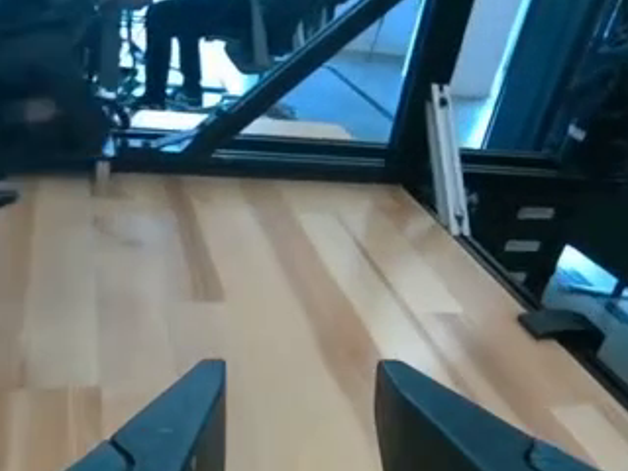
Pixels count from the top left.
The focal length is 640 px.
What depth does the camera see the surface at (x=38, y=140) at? 11.4 inches.
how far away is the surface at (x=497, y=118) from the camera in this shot 124.5 inches.
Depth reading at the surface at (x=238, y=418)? 12.9 inches.
